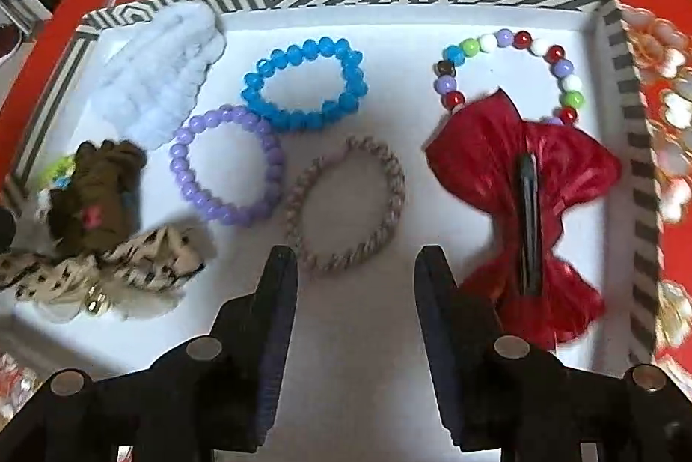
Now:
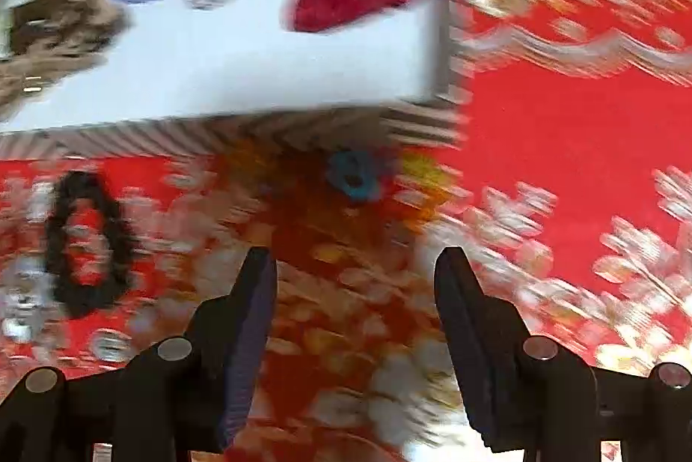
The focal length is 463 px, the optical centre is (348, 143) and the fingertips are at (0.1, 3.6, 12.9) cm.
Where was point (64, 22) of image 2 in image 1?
[129, 259]
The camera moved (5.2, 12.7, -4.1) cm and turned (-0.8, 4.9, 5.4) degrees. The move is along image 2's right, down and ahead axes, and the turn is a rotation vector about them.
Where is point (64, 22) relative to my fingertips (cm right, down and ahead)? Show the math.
Same point in image 1: (129, 259)
Lens distortion: too large to triangulate
Estimated depth ~ 21.9 cm
Right of the camera ~ -16.0 cm
Down from the camera ~ -6.8 cm
From the fingertips = (right, down, depth) - fingertips = (-16.0, -6.8, 21.9) - (0.1, 3.6, 12.9) = (-16.1, -10.4, 9.0) cm
Between the fingers? no
